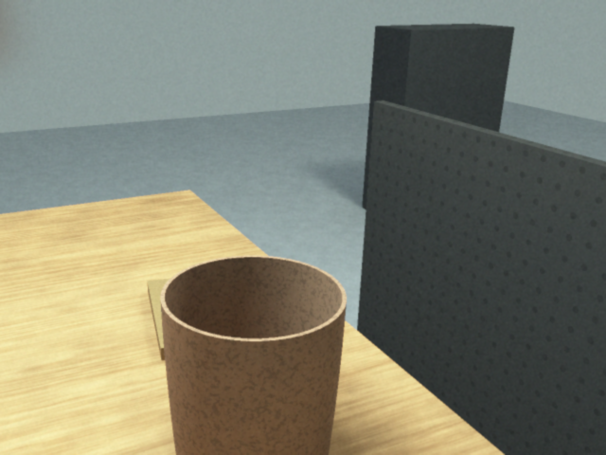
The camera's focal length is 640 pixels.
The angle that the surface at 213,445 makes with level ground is 87 degrees.
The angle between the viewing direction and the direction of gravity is 69 degrees.
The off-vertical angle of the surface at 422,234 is 0 degrees.
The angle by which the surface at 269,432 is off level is 87 degrees.
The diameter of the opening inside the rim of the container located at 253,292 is 5in.
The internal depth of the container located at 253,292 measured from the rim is 5in.
